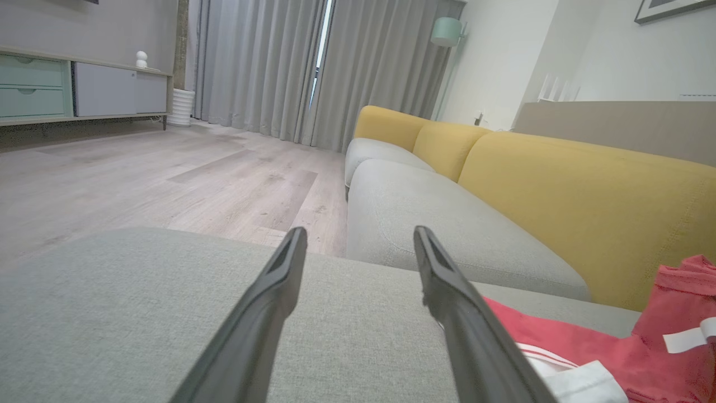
Range to the yellow-backed sofa located at (560, 190)?
A. 0.87 m
B. 1.69 m
A. 0.87 m

Could you estimate how far the sideboard located at (83, 89) is from the camera?
A. 1.53 m
B. 0.84 m
A. 1.53 m

Where along the depth axis is the wood floor located at (140, 173), counting from the camera?
A. 11.02 m
B. 5.57 m
C. 2.82 m
D. 1.43 m
D. 1.43 m

Which has the larger distance to the camera, pixel (575, 110) or pixel (146, 45)?
A. pixel (575, 110)
B. pixel (146, 45)
B. pixel (146, 45)

Is pixel (306, 162) nearer to the point the photo was taken from than pixel (550, 243)?
A. Yes
B. No
B. No

Give me the depth of pixel (396, 162).
A. 1.61 m
B. 2.45 m
A. 1.61 m

Along the viewing direction, how far away is pixel (281, 73)?
A. 3.21 m
B. 1.96 m
A. 3.21 m

